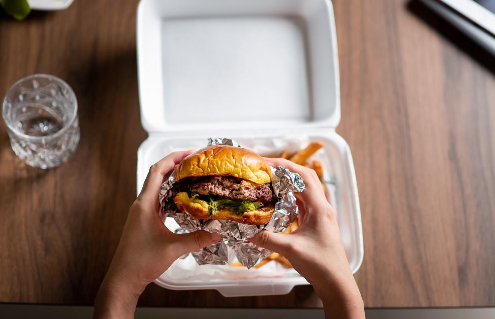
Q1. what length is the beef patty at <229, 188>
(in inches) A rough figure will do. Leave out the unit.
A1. 4

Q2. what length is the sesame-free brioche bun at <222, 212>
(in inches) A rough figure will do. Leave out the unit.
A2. 4

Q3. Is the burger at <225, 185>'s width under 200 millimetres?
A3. Yes

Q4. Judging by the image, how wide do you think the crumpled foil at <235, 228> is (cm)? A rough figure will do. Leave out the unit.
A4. 14

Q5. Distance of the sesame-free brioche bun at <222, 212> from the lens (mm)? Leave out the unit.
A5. 520

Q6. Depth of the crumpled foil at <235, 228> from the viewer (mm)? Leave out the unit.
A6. 549

